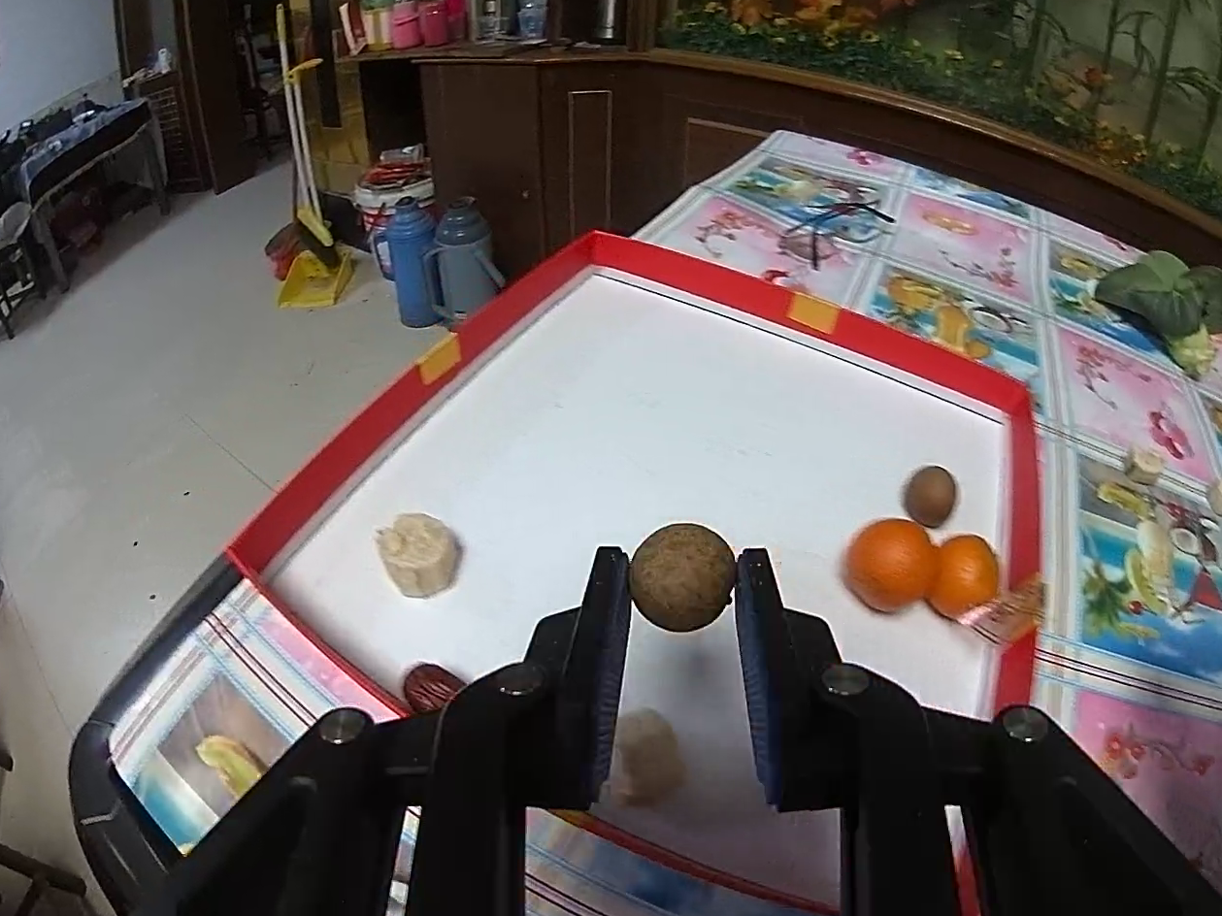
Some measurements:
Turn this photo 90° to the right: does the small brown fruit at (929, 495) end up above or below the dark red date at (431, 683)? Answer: Below.
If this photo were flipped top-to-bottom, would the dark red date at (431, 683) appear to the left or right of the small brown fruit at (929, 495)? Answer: Left.
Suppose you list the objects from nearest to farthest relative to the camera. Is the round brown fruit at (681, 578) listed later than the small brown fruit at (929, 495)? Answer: No.
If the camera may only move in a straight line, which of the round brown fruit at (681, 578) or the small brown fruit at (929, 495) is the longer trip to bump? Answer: The small brown fruit.
